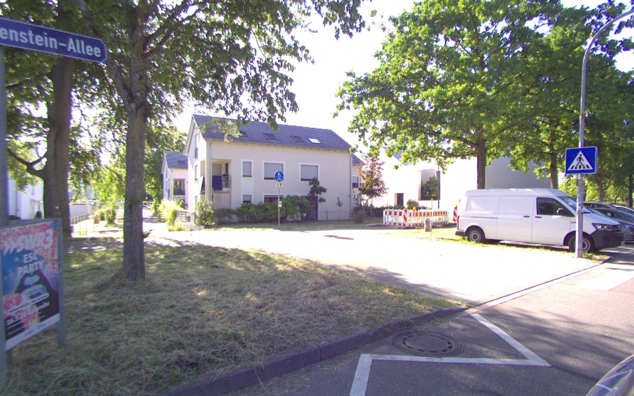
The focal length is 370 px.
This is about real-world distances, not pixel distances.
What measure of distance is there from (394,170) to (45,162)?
49997mm

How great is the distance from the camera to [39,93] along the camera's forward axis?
6747 mm

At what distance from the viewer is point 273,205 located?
3001 cm

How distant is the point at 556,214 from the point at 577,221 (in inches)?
24.7

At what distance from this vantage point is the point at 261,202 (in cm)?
3020

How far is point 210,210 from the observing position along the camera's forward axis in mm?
28565

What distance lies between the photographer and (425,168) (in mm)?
57189

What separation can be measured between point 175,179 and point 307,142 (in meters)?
30.2

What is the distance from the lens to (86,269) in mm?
6866

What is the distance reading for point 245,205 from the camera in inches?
1171

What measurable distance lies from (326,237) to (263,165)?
1889 centimetres

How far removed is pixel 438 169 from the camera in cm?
5529

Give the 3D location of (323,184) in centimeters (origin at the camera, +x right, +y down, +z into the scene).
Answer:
(58, -124, 3590)

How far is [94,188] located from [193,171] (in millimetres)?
11125

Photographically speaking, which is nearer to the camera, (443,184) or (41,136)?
(41,136)

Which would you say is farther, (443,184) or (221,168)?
(443,184)

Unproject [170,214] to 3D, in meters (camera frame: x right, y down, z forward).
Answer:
(-14.73, 1.54, 36.60)

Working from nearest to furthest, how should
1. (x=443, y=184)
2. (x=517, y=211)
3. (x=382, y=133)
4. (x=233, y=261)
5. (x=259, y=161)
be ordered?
1. (x=233, y=261)
2. (x=517, y=211)
3. (x=382, y=133)
4. (x=259, y=161)
5. (x=443, y=184)

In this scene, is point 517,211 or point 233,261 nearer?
point 233,261

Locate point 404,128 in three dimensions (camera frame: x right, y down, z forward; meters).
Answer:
(3.91, -3.02, 16.54)

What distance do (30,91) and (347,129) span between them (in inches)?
620

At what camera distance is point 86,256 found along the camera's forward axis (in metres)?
9.04

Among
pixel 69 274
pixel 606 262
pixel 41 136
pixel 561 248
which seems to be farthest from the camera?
pixel 41 136
